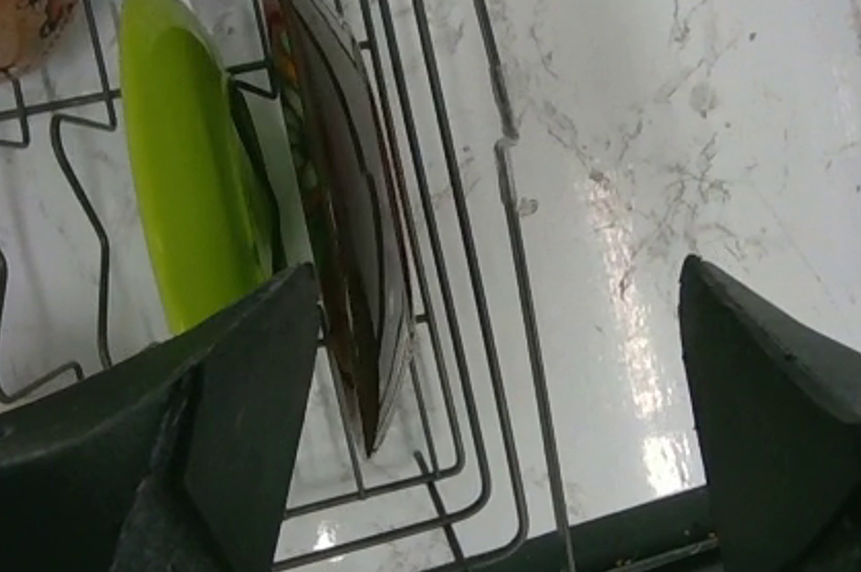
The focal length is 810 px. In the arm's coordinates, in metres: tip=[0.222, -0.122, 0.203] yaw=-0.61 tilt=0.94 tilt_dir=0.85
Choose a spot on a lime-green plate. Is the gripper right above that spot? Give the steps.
Lime-green plate: pixel (194, 153)
Where the gripper would land: (429, 247)
Error right in the image: about -0.066 m
Error up in the image: about 0.027 m
Image right, in the arm's axes = (cos(yaw), sin(yaw)) = (cos(-0.61), sin(-0.61)) = (0.820, -0.573)
Image up, in the arm's axes = (-sin(yaw), cos(yaw)) = (0.573, 0.820)
Move = error right * image right + error up * image up = -0.066 * (0.820, -0.573) + 0.027 * (0.573, 0.820) = (-0.039, 0.060) m
Target = tip + move = (0.222, -0.122) + (-0.039, 0.060) = (0.183, -0.062) m
Length of the move = sqrt((-0.039)^2 + 0.060^2) = 0.072 m
Lined up (within 0.02 m)? 0.072 >= 0.02, so no
